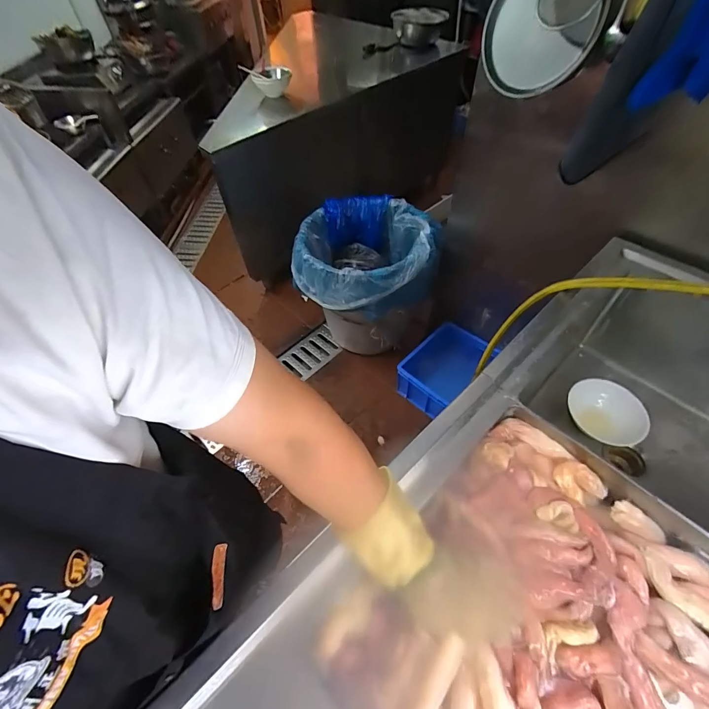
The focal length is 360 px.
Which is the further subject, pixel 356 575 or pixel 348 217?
pixel 348 217

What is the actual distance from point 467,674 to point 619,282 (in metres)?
0.745

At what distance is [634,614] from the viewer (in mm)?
492

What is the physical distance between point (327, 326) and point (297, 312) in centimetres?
16.9

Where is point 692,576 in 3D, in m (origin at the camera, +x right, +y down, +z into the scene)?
(0.492, 0.322, 0.524)

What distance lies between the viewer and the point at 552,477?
0.618m

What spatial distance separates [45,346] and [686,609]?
2.507ft

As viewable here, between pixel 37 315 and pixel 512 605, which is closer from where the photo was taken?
pixel 37 315

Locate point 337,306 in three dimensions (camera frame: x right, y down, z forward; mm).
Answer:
(-63, -181, 1372)

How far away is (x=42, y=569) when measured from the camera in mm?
210

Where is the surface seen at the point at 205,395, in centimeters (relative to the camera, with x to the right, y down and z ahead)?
(-10.1, 2.8, 24.4)

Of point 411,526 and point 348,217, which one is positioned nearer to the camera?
point 411,526

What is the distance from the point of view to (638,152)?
2.738 ft

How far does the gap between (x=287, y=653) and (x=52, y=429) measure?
0.463 metres

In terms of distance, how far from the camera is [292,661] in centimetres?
46.8

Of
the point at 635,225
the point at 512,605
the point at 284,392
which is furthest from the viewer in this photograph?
the point at 635,225

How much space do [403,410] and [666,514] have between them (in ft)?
3.498

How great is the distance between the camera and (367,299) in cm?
131.8

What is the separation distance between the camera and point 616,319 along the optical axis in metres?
0.993

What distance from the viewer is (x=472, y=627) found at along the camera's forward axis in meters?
0.478

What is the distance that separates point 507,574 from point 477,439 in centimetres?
20.3

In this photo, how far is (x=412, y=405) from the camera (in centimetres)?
158.4

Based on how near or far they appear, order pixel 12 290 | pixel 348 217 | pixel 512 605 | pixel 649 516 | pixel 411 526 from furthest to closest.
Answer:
pixel 348 217
pixel 649 516
pixel 512 605
pixel 411 526
pixel 12 290
